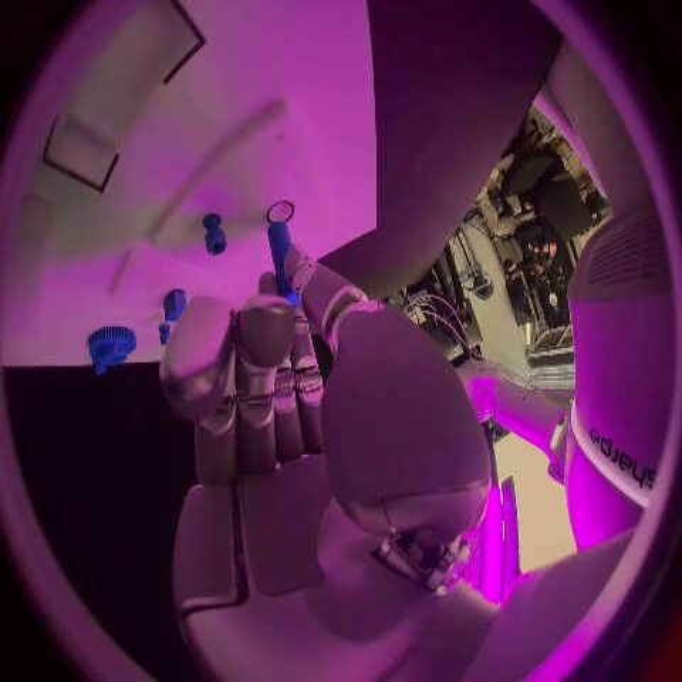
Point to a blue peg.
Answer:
(280, 252)

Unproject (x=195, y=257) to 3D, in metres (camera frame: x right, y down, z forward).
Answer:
(-0.113, -0.052, 0.124)

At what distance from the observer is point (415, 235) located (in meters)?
0.284

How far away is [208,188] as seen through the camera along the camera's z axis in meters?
0.084

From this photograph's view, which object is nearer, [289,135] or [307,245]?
[289,135]

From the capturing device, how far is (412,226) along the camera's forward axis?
0.255 m

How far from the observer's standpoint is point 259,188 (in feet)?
0.343

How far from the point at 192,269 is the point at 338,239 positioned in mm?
155

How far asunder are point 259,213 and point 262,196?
0.014 metres

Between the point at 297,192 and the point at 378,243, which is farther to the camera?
the point at 378,243

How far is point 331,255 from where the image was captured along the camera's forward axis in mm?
239

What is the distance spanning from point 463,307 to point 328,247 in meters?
0.531

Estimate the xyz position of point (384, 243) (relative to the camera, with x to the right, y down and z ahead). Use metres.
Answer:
(0.073, -0.115, 0.272)

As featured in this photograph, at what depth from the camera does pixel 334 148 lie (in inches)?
4.15

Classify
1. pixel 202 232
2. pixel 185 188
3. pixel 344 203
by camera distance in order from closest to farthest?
pixel 185 188 < pixel 202 232 < pixel 344 203

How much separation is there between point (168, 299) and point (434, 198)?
1.012 feet

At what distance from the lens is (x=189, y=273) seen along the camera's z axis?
0.135m

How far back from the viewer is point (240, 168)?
0.280 feet
